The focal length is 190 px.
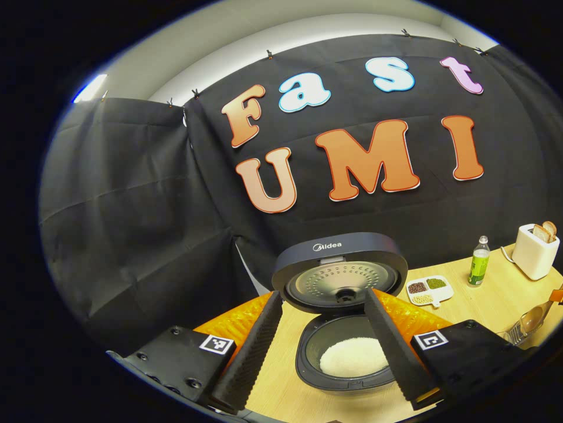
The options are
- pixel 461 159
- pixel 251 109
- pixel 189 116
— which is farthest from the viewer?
pixel 189 116

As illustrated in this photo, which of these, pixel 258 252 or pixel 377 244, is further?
pixel 258 252

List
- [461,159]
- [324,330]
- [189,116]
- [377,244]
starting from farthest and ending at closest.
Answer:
[189,116] → [461,159] → [324,330] → [377,244]

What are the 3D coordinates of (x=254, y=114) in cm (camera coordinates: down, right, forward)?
(-52.4, -15.0, 79.3)

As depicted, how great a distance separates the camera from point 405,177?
1.789 ft

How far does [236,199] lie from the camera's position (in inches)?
39.69

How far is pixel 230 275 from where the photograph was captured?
0.972 m

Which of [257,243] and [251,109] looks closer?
[251,109]

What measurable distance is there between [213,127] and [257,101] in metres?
0.325

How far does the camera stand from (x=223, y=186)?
0.999 meters

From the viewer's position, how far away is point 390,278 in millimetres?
266

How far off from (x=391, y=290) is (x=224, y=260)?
873 millimetres

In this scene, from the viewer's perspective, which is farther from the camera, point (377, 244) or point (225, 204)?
point (225, 204)

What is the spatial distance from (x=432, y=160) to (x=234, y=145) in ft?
2.906

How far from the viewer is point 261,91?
750 millimetres

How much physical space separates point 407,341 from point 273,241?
36.80 inches

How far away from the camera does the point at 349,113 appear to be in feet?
1.912

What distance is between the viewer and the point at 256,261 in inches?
42.53

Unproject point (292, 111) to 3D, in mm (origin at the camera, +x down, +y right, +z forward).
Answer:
(-484, 29, 697)

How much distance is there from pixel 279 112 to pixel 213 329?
0.860m

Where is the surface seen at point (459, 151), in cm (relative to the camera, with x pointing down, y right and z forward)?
(-26.1, 62.9, 41.4)

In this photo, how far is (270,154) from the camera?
788mm

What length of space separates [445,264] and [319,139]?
30.88 inches
